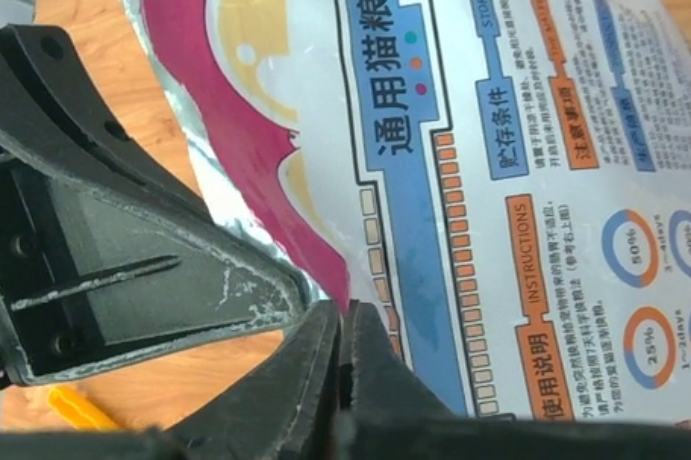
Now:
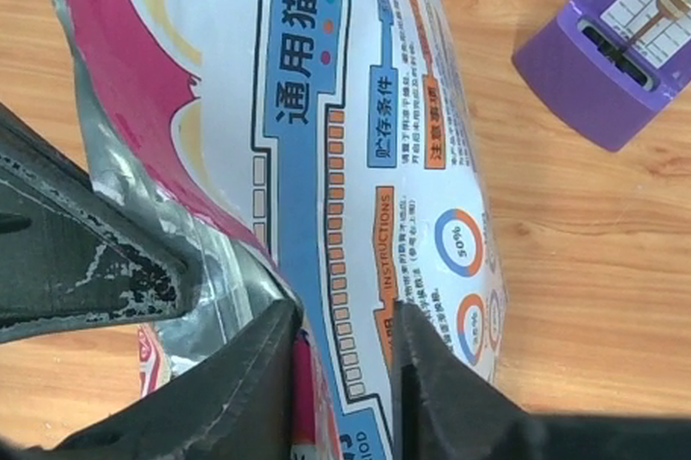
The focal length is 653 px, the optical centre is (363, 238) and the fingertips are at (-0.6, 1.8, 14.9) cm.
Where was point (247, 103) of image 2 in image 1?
[346, 145]
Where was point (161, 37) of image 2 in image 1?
[258, 105]
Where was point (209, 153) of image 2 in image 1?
[316, 193]
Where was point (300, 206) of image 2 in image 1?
[417, 228]
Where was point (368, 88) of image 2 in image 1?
[478, 103]
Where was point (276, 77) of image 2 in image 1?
[372, 117]
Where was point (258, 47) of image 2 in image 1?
[348, 95]
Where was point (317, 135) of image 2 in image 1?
[425, 160]
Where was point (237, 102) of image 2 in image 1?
[335, 145]
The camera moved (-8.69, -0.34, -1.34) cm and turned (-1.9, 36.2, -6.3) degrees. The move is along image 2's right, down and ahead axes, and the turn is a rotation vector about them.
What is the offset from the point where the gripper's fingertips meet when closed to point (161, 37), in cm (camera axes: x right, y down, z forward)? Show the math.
Same point in image 1: (258, 105)
Lens distortion: small
Corrected for the turn = (258, 105) rotated by (1.9, -36.2, 6.3) degrees = (-273, -20)
Parallax in x = -273 - 161 = -434 px
Pixels from centre = -273 - 363 = -636 px
Depth = (focal length * move right - pixels from centre * move ahead) / parallax = (653 * (-8.69) - (-636) * (-1.34)) / (-434) = (-5674.57 - 852.24) / (-434) = -6526.81 / (-434) = 15.0 cm
Right of the camera = (x - centre x) * depth / focal length = (161 - 363) * 15.0 / 653 = -4.6 cm
Down from the camera = (y - centre y) * depth / focal length = (37 - 238) * 15.0 / 653 = -4.6 cm
Offset = (right, down, depth) - fingertips = (-4.6, -4.6, 15.0) - (-0.6, 1.8, 14.9) = (-4.0, -6.4, 0.1) cm
If I closed now, would that point be between the fingertips? no
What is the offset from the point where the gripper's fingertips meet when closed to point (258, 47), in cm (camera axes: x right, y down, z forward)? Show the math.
Same point in image 1: (348, 95)
Lens distortion: small
Corrected for the turn = (348, 95) rotated by (1.9, -36.2, 6.3) degrees = (-115, 4)
Parallax in x = -115 - 258 = -373 px
Pixels from centre = -115 - 363 = -478 px
Depth = (focal length * move right - pixels from centre * move ahead) / parallax = (653 * (-8.69) - (-478) * (-1.34)) / (-373) = (-5674.57 - 640.52) / (-373) = -6315.09 / (-373) = 16.9 cm
Right of the camera = (x - centre x) * depth / focal length = (258 - 363) * 16.9 / 653 = -2.7 cm
Down from the camera = (y - centre y) * depth / focal length = (47 - 238) * 16.9 / 653 = -4.9 cm
Offset = (right, down, depth) - fingertips = (-2.7, -4.9, 16.9) - (-0.6, 1.8, 14.9) = (-2.1, -6.7, 2.0) cm
If I closed now, would that point be between the fingertips? no
